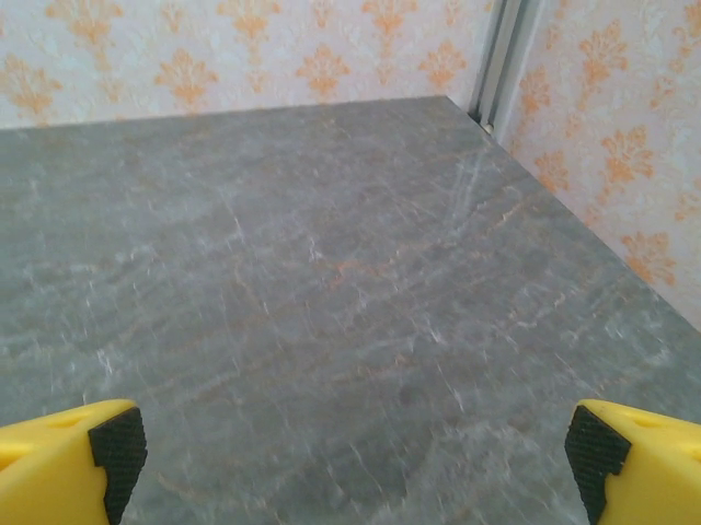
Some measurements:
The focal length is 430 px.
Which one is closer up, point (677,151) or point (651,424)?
Of point (677,151) and point (651,424), nearest the camera position is point (651,424).
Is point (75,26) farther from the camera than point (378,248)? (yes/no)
yes
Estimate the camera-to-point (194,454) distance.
The camera is separated from point (194,454) by 20.1 cm.
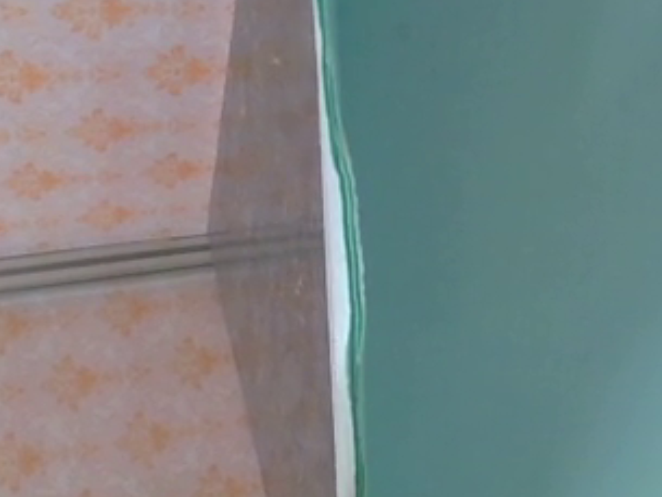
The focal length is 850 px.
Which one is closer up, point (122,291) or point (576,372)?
Of point (122,291) and point (576,372), nearest the camera position is point (576,372).
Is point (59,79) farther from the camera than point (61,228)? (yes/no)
no
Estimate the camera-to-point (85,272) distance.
The camera is separated from point (85,272) by 89.4 cm.
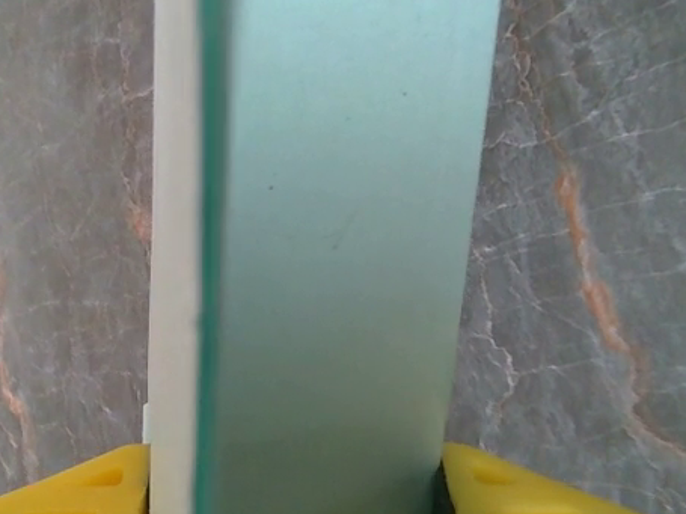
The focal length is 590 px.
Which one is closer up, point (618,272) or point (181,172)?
Of point (618,272) and point (181,172), nearest the camera position is point (181,172).
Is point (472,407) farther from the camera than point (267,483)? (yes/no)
yes
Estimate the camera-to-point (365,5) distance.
The camera is separated from point (365,5) by 6.9 cm.
